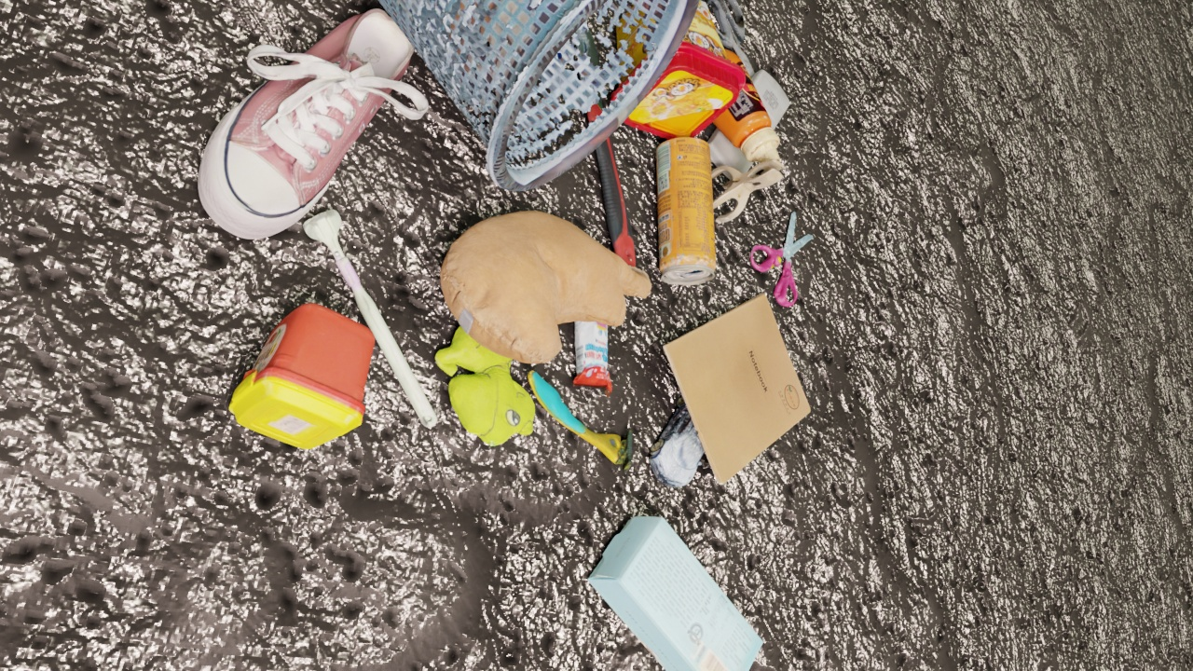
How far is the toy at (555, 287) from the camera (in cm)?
75.1
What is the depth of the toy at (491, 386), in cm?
71.9
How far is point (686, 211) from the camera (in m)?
0.86
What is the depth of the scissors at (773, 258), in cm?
100.8
